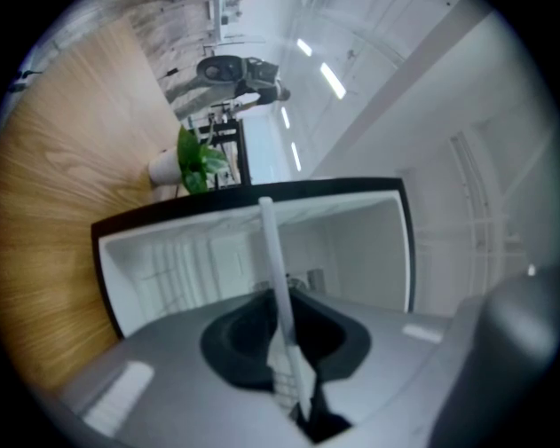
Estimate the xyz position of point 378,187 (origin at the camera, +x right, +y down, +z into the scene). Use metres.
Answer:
(0.131, -0.049, 0.150)

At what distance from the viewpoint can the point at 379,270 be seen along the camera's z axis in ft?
0.654

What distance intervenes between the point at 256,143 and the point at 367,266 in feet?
16.099

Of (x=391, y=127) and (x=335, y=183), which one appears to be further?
(x=391, y=127)

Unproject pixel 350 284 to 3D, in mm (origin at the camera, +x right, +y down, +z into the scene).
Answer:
(165, 141, 273)

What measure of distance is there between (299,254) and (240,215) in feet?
0.809

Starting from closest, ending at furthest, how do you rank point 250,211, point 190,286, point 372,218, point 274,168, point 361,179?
point 250,211, point 361,179, point 372,218, point 190,286, point 274,168

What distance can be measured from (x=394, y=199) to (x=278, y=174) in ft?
14.491

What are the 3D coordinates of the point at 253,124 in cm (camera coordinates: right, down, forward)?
(-96.3, -357.1, 408.7)

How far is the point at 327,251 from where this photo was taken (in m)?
0.344

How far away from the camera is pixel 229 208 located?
0.380 ft

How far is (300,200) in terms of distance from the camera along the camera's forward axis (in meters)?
0.128

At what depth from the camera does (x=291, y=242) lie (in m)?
0.332

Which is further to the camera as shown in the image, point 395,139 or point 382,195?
point 395,139

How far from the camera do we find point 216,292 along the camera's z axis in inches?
11.37

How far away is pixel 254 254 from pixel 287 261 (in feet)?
0.273

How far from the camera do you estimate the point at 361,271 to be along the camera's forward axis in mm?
241

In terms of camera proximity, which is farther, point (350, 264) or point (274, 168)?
point (274, 168)

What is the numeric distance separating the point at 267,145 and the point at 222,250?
15.611 ft

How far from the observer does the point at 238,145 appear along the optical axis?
0.873 meters

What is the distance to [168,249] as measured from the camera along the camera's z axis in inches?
8.64

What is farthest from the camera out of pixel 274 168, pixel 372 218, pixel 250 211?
pixel 274 168

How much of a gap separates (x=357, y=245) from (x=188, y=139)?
0.410 m
